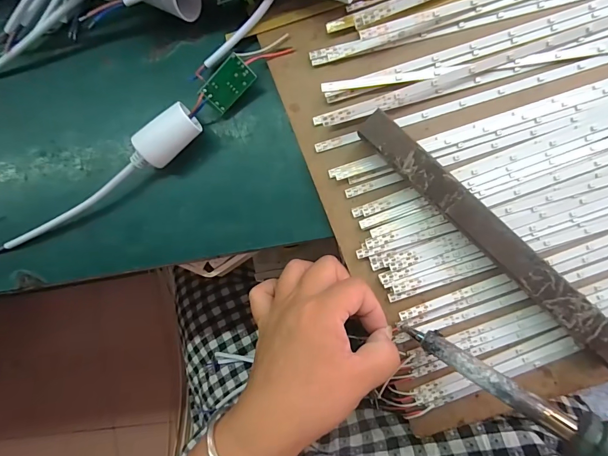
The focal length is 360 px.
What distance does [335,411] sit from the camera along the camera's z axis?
0.20 m

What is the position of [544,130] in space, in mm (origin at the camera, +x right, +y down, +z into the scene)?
(157, -63, 226)

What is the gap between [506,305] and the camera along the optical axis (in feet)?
0.74

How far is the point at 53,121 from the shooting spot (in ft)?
0.99

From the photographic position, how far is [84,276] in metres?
0.30

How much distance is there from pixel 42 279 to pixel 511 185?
0.36 meters

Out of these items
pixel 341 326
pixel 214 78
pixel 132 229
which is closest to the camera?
pixel 341 326

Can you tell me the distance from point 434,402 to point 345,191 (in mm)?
158

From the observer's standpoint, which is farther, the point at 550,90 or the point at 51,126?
the point at 51,126

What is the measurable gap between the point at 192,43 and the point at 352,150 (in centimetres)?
15.1

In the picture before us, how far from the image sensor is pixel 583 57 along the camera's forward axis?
224mm

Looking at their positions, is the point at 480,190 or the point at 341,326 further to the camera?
the point at 480,190

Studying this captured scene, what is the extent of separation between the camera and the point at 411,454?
0.812 ft

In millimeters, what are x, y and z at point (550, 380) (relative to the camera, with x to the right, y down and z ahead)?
(164, 101, 223)

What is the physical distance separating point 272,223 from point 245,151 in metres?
0.06

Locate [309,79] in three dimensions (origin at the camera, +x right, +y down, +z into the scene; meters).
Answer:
(0.005, -0.105, 0.259)

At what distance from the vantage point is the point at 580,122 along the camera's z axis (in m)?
0.22

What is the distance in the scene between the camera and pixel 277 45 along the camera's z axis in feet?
0.87

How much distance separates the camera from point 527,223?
8.82 inches

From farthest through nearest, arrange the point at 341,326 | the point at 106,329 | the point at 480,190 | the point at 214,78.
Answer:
1. the point at 106,329
2. the point at 214,78
3. the point at 480,190
4. the point at 341,326

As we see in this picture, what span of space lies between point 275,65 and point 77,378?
5.730 feet

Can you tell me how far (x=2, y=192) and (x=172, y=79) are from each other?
171 mm

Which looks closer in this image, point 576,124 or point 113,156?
point 576,124
